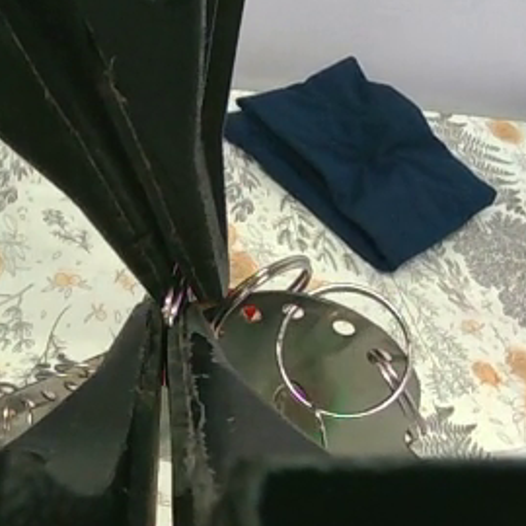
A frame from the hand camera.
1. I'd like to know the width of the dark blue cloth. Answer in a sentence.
I'd say 21.2 cm.
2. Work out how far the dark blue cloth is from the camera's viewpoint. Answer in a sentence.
It's 70.7 cm away.
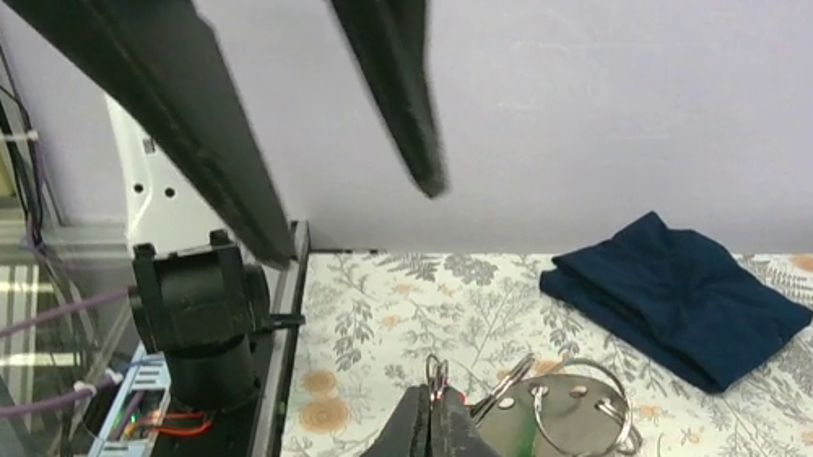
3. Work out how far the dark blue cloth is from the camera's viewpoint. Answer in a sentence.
It's 62.9 cm away.
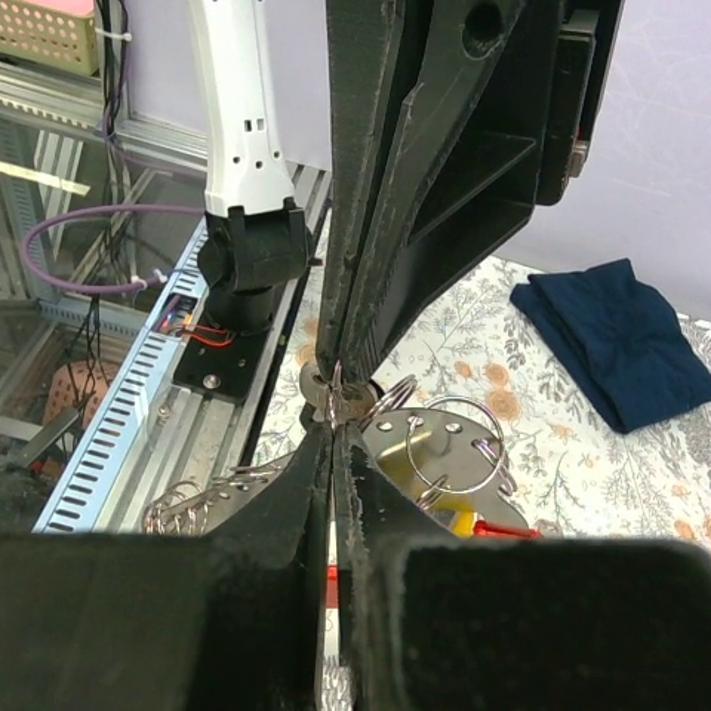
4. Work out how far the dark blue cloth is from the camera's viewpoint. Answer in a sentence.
It's 67.4 cm away.
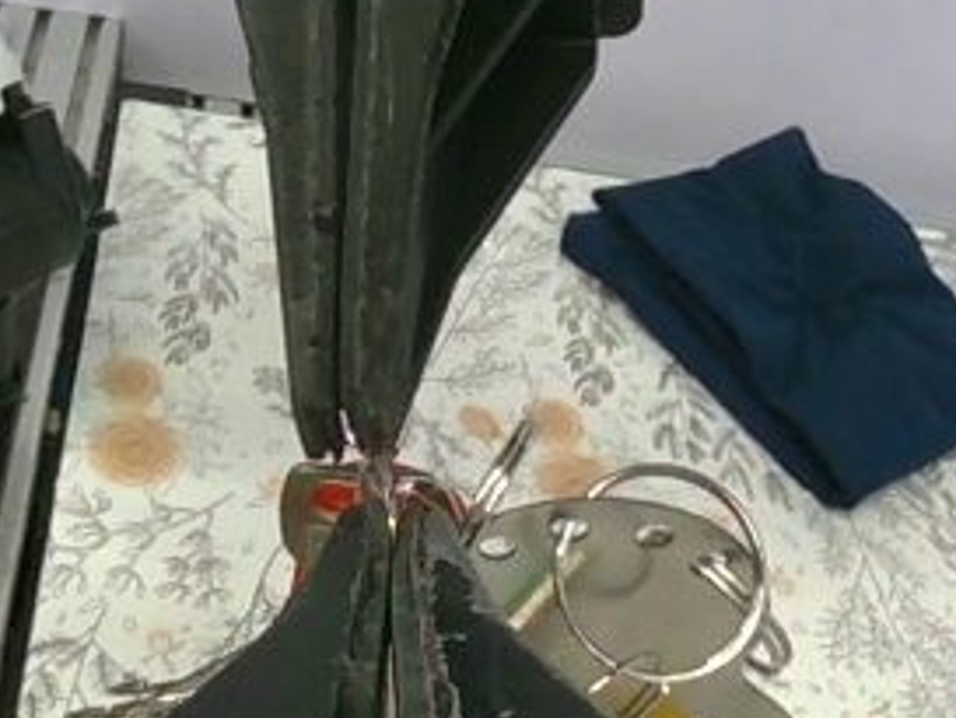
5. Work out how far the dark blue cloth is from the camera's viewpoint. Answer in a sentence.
It's 72.9 cm away.
